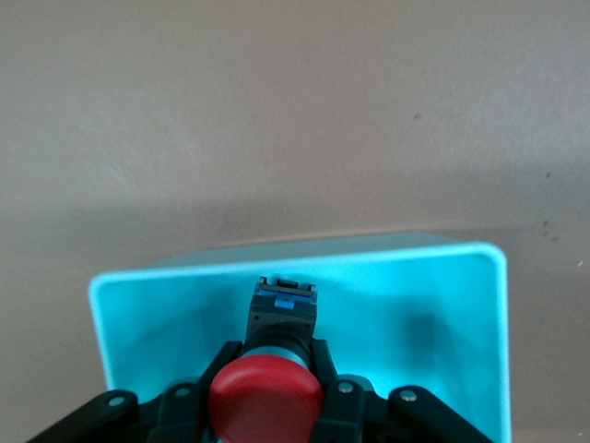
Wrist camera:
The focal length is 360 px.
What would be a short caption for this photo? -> Red button held over a blue bin
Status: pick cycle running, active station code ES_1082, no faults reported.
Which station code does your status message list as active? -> ES_1082
How far is the red button seen at <265, 399> from the surface at <454, 421>? -> 5.3 cm.
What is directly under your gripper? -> An open blue bin
I'd like the distance from the camera to the red button seen at <265, 399>. -> 10.8 cm.
The surface at <218, 18> or the blue bin seen at <460, 305>: which one is farther away from the camera? -> The surface at <218, 18>.
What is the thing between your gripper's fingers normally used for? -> It is normally pressed to stop a machine, often in an emergency.
Report the point-to-point distance between the surface at <547, 215> and the blue bin seen at <460, 305>. -> 7.0 cm.
